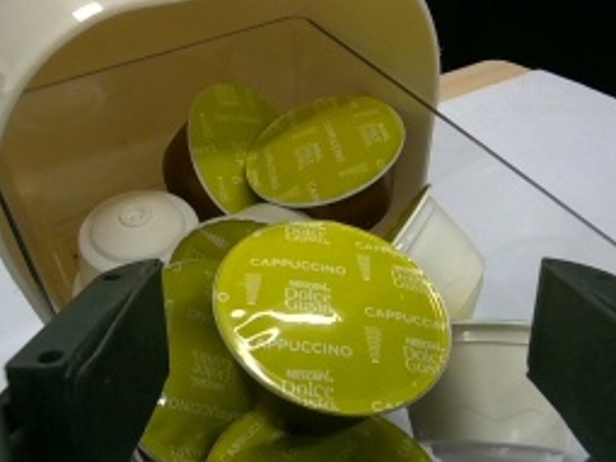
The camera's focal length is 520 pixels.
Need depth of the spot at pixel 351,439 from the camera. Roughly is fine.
Estimated at 12 cm.
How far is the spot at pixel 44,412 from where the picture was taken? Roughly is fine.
6 cm, roughly.
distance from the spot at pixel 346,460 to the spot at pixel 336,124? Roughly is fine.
Roughly 11 cm in a straight line.
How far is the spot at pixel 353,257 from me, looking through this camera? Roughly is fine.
That's 10 cm.
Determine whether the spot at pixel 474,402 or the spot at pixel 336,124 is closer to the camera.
The spot at pixel 474,402 is in front.
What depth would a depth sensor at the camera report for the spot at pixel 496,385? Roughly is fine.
It's roughly 12 cm from the lens.
